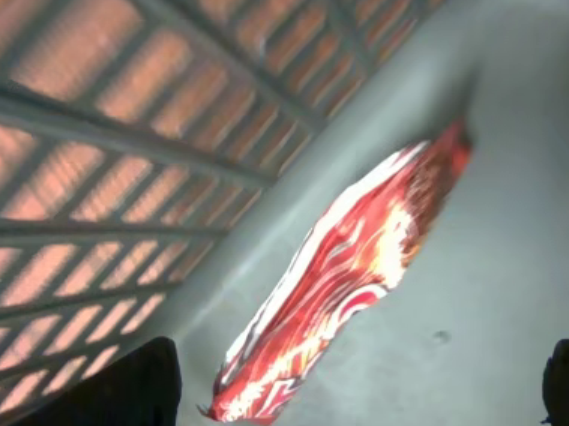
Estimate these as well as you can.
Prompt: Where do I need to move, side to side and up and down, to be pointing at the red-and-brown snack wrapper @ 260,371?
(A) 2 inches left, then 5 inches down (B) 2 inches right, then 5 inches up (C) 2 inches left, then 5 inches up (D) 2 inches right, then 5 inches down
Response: (A)

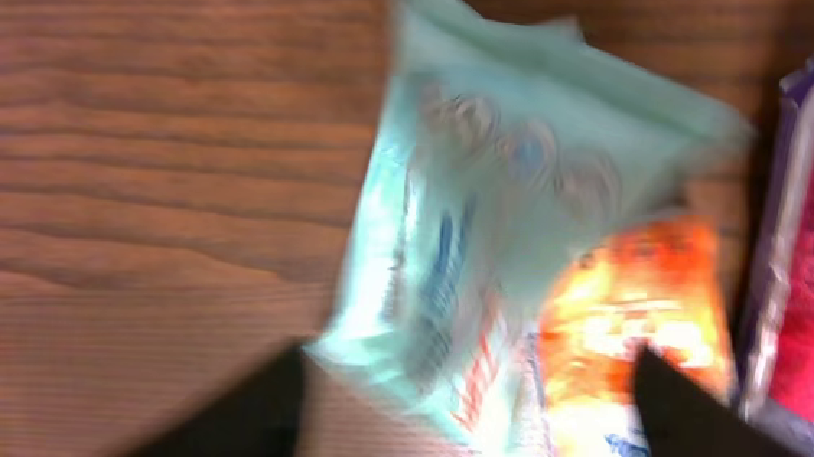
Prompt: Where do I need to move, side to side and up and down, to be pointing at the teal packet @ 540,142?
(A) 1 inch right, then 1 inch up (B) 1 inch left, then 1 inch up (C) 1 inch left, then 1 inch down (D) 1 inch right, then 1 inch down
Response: (A)

